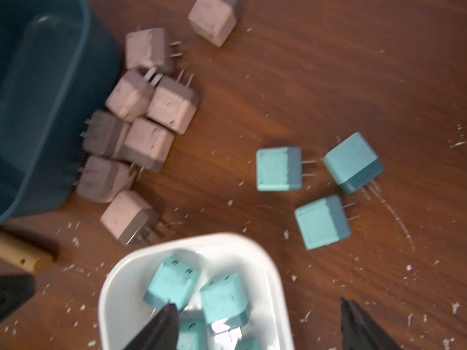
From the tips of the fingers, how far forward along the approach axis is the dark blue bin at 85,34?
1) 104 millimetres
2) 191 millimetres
2
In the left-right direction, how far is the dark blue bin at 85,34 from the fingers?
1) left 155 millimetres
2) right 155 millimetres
1
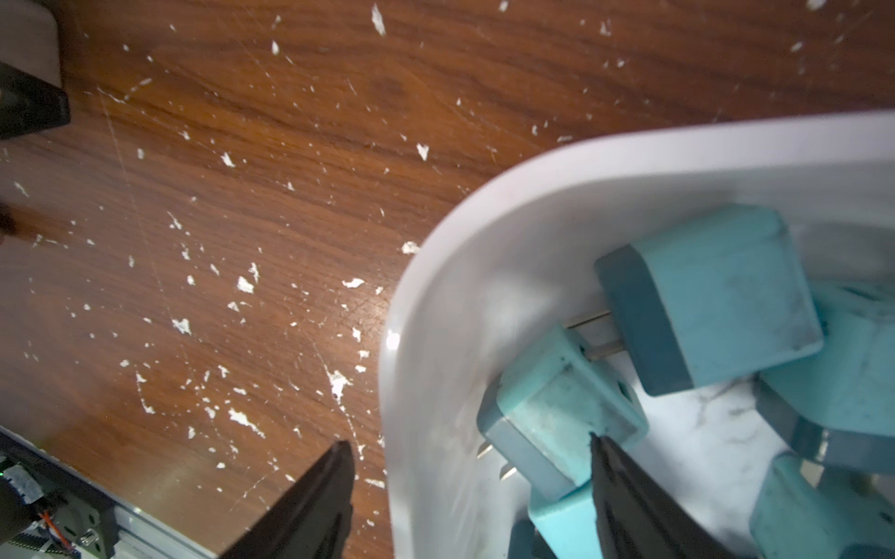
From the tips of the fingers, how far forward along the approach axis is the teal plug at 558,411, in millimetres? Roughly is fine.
13 millimetres
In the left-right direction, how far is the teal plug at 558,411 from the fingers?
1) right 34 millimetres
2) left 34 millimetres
1
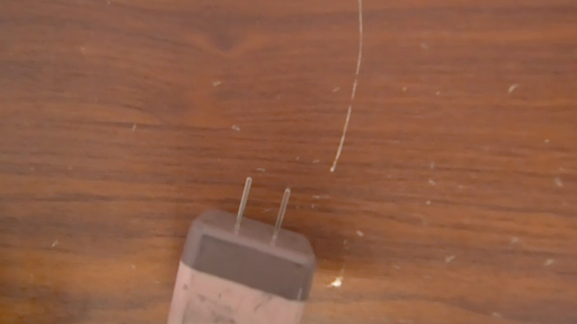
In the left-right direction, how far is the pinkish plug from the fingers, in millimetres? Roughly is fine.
left 4 millimetres
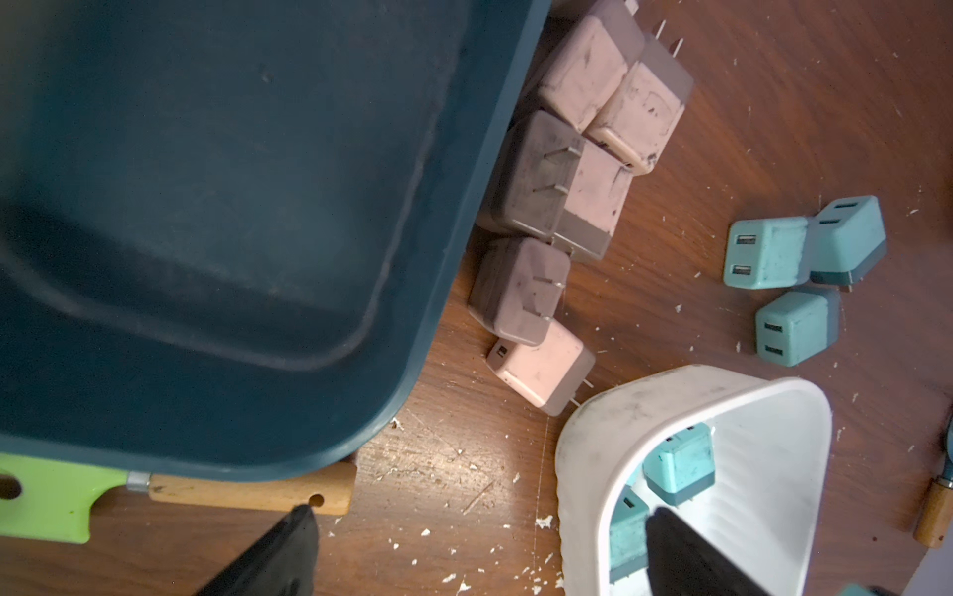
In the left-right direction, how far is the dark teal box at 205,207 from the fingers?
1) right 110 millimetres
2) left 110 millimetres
2
